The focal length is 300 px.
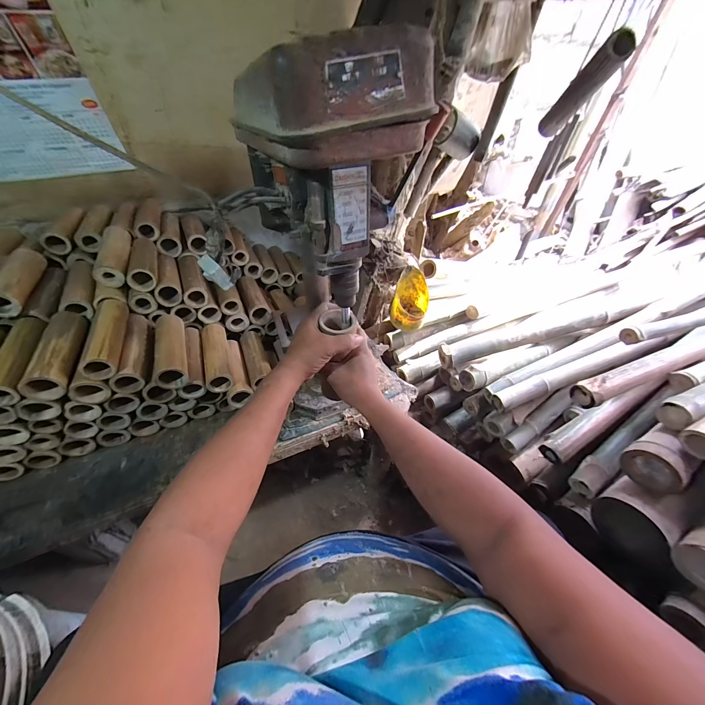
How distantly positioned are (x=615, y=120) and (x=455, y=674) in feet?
7.62

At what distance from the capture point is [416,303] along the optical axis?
821 mm

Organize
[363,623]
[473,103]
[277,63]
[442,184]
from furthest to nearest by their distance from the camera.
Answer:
[442,184] > [473,103] > [363,623] > [277,63]

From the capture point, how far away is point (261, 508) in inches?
40.90

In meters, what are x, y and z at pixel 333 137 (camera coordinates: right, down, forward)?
(-0.017, -0.185, 0.258)

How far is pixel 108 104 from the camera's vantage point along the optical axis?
0.65m

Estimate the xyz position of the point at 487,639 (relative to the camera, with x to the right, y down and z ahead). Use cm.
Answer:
(10.7, 22.7, 23.8)

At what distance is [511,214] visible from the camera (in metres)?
1.90

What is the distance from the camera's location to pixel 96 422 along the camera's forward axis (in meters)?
0.58

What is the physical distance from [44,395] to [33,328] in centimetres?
15.4

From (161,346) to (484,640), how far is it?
0.64 meters

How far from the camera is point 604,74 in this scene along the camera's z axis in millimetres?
423

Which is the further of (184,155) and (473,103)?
(473,103)

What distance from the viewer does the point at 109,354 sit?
523 millimetres

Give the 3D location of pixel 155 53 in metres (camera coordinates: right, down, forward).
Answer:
(-0.395, -0.601, 0.603)

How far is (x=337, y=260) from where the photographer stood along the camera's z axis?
14.72 inches

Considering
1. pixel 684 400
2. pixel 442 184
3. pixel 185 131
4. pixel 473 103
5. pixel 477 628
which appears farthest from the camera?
pixel 442 184

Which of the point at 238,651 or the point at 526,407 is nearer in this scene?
the point at 238,651

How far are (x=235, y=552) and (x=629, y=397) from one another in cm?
114.6

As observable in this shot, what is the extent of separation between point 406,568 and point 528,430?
1.803ft

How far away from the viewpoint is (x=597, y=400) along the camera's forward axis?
53.6cm

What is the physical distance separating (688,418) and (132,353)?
0.96 m

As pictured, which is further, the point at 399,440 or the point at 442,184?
the point at 442,184
